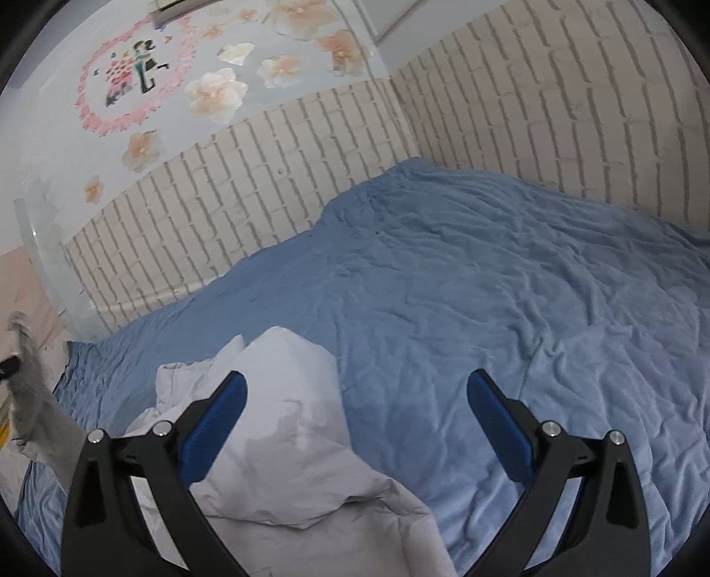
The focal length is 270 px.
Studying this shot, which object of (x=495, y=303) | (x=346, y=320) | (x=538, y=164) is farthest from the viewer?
(x=538, y=164)

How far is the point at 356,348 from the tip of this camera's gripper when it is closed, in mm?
349

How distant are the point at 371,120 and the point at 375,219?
0.737 metres

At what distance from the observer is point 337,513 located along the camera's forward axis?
0.185 m

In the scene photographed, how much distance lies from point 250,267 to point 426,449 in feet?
3.451

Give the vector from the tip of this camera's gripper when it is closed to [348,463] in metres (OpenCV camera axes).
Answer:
(-0.006, 0.107, 0.070)

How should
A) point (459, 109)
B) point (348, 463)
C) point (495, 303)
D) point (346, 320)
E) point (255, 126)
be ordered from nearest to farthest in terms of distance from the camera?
point (348, 463), point (495, 303), point (346, 320), point (459, 109), point (255, 126)

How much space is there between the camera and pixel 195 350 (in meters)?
0.676

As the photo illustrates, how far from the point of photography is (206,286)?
3.805ft

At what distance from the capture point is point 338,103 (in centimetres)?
120.3

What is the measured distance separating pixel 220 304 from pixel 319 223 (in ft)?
2.024

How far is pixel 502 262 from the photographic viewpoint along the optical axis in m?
0.525

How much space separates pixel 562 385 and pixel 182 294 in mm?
1536

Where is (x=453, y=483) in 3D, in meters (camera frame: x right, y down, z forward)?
(0.100, 0.190, 0.212)

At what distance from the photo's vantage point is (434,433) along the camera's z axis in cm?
27.7

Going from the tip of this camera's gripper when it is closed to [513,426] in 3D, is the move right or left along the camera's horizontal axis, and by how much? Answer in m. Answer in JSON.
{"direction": "right", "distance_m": 0.051}

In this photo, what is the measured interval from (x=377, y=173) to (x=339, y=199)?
325 millimetres

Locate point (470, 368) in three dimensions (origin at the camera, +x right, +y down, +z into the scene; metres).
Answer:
(0.156, 0.101, 0.333)

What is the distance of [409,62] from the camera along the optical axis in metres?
0.985

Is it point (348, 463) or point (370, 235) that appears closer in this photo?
point (348, 463)

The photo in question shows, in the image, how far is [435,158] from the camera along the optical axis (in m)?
1.281

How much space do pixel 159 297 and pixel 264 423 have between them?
1382 millimetres

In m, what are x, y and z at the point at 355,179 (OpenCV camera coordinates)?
(0.010, -0.616, 1.393)

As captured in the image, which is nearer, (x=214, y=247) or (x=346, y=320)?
(x=346, y=320)

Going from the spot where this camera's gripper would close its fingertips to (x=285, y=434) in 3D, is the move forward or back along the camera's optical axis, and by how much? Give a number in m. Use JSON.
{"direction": "forward", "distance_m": 0.078}

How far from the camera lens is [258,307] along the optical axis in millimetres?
758

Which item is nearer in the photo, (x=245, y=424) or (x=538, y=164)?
(x=245, y=424)
